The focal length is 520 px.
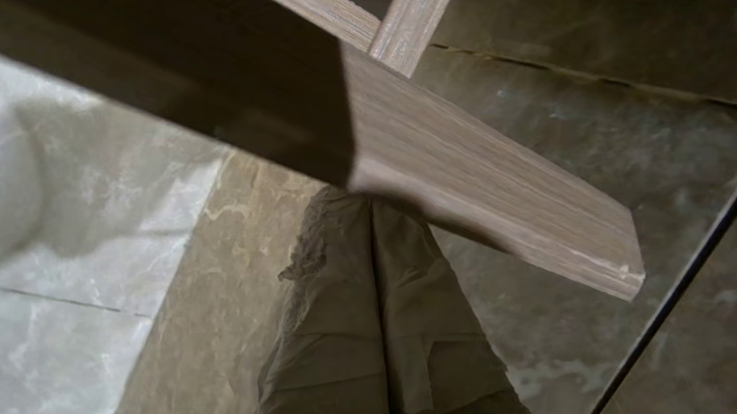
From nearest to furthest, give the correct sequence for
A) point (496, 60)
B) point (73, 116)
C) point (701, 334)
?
point (701, 334), point (496, 60), point (73, 116)

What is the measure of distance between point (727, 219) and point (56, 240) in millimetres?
539

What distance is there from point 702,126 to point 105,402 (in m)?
0.686

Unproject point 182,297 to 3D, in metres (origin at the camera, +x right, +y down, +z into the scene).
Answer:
(-0.214, 0.104, 0.577)

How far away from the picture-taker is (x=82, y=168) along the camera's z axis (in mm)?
484

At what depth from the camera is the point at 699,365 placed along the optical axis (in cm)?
18.1

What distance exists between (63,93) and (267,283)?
258mm

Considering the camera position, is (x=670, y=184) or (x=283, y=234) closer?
(x=670, y=184)

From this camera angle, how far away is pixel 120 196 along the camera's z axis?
51.6 centimetres

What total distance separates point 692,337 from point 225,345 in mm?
392

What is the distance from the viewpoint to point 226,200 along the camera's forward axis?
553 mm

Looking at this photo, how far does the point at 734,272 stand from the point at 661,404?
2.01 inches

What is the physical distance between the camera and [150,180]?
0.527 metres

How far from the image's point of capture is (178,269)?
23.88 inches

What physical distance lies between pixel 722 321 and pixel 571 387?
5.9 cm

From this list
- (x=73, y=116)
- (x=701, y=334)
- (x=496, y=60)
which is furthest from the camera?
(x=73, y=116)

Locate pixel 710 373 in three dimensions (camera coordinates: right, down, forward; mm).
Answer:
(112, 55, 178)

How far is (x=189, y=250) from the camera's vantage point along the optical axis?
1.956 ft

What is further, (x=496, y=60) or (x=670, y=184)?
(x=496, y=60)

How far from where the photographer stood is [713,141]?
7.92 inches

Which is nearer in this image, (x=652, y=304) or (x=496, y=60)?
(x=652, y=304)

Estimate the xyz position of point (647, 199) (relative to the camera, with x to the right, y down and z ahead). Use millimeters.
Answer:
(108, -3, 212)

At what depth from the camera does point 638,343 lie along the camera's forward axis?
19.9 cm
